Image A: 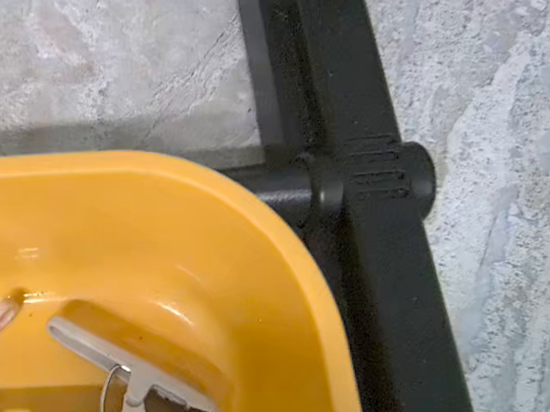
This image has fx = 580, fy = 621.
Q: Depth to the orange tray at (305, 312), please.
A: around 146mm
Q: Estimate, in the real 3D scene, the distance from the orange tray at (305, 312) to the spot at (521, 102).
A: around 157mm
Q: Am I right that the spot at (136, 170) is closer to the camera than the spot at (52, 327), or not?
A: yes
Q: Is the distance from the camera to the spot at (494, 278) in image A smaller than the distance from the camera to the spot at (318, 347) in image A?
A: no
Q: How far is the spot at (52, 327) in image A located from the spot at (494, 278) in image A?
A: around 154mm
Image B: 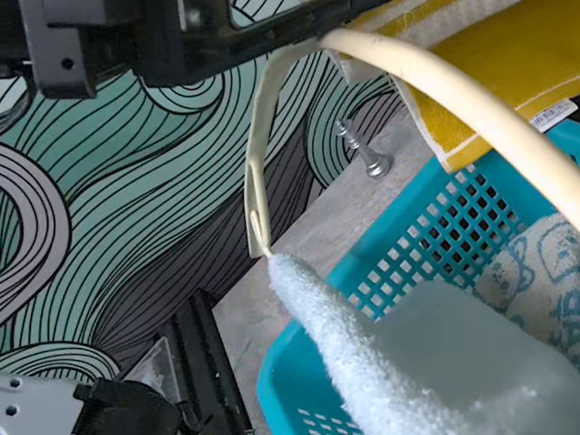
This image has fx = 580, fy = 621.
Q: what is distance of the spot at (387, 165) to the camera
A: around 665mm
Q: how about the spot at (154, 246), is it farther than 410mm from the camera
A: yes
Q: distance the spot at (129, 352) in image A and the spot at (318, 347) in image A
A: around 69mm
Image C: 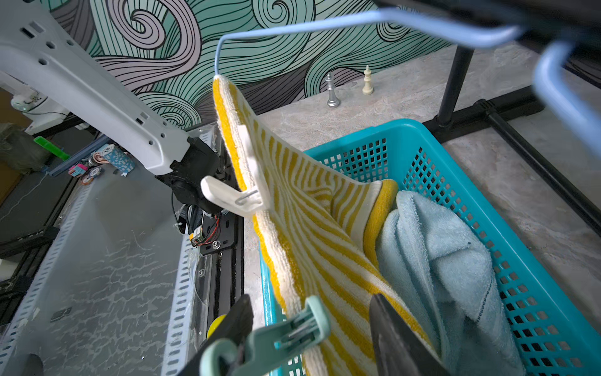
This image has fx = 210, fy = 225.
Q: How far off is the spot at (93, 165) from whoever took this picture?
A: around 651mm
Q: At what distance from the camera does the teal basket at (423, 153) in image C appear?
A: around 304mm
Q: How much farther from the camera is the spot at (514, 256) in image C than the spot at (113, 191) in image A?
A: 56mm
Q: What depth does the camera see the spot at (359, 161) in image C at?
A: around 351mm
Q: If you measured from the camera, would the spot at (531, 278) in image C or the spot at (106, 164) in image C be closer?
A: the spot at (531, 278) in image C
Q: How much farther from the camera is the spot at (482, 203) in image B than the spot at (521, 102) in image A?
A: 168mm
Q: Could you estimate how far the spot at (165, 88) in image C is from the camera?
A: around 553mm
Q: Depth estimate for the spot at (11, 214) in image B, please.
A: around 704mm
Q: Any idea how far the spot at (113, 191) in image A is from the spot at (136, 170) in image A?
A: around 9mm
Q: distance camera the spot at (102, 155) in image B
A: around 708mm
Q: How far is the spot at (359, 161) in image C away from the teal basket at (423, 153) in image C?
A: around 92mm
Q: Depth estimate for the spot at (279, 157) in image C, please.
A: around 186mm
